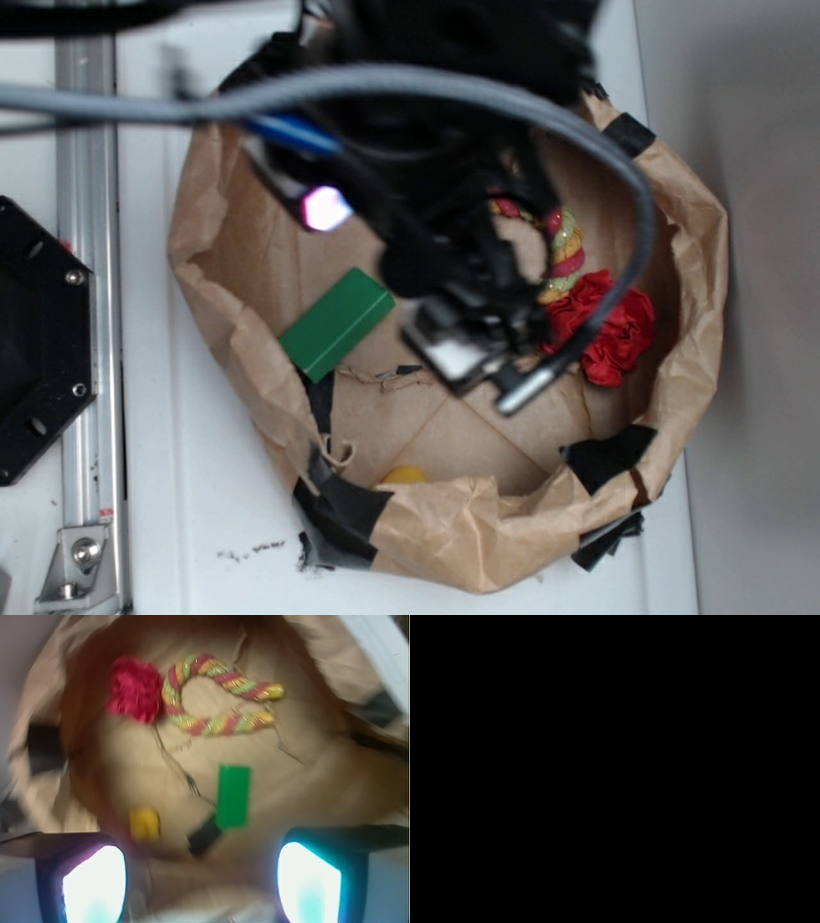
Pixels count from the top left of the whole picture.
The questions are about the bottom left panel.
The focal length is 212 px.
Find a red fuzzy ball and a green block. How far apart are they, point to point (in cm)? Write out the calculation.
Red fuzzy ball: pixel (133, 689), depth ≈ 17.2 cm
Green block: pixel (233, 796), depth ≈ 21.0 cm
Gap across the image ≈ 12.8 cm
Depth gap = 21.0 - 17.2 = 3.8 cm
Distance = √(gap across the image² + depth gap²) = √(12.8² + 3.8²) = 13.4 cm
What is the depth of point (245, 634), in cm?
18.7
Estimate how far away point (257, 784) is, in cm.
21.7
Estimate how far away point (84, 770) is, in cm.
21.2
